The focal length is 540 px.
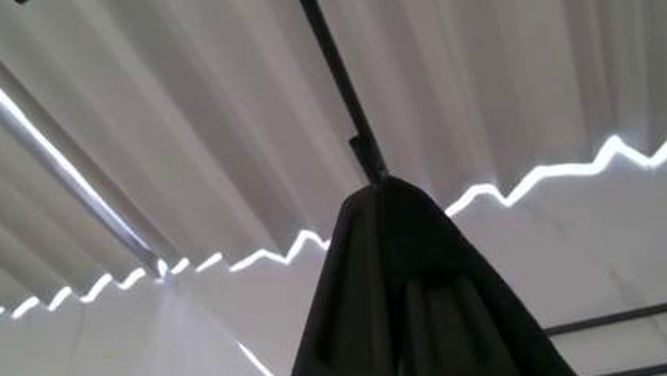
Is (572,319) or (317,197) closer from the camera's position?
(572,319)

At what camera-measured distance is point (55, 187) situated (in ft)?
5.34

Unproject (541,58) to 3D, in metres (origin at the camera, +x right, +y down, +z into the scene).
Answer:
(0.492, -0.305, 1.286)

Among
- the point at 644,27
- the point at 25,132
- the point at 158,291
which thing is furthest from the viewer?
the point at 158,291

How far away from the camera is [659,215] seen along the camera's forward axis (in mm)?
1350

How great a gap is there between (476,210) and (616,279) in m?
0.43

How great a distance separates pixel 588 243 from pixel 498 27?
597 millimetres

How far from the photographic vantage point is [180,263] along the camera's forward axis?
6.136 feet

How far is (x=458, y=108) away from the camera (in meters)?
1.39

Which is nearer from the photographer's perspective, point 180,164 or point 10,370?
point 180,164

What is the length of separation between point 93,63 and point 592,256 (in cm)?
130.8

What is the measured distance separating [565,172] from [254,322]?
1.01 meters

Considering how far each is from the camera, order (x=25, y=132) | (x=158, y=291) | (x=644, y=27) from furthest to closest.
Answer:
(x=158, y=291) → (x=25, y=132) → (x=644, y=27)

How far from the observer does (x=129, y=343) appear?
1756mm

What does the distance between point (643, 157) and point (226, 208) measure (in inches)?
46.23

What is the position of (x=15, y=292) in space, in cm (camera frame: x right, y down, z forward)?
(-118.6, 39.1, 197.5)

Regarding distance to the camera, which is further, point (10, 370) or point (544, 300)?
point (10, 370)

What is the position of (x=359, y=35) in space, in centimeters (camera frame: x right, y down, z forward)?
(6.1, -35.0, 125.9)

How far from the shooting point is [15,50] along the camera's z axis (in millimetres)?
1272

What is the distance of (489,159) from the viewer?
149.5 centimetres

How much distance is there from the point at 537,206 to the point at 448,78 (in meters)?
0.47

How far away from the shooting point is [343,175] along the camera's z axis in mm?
1517

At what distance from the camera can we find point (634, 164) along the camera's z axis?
146.5 cm
